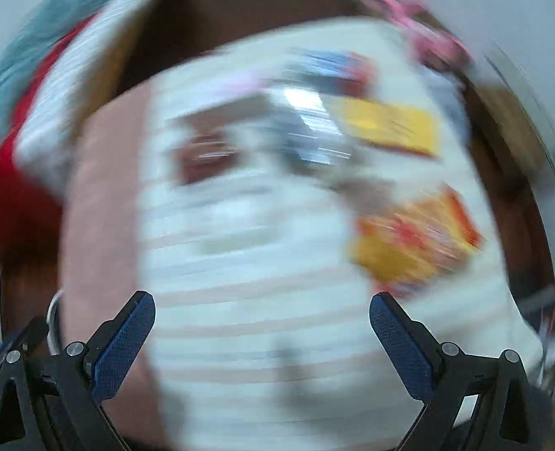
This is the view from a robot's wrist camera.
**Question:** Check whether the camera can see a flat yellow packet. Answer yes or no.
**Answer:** yes

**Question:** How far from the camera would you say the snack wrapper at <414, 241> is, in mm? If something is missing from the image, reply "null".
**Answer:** approx. 190 mm

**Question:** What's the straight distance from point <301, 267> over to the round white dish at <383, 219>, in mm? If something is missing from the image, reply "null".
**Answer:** null

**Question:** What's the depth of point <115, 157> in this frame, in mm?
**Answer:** approx. 324 mm

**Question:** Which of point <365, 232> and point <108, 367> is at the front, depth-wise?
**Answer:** point <108, 367>

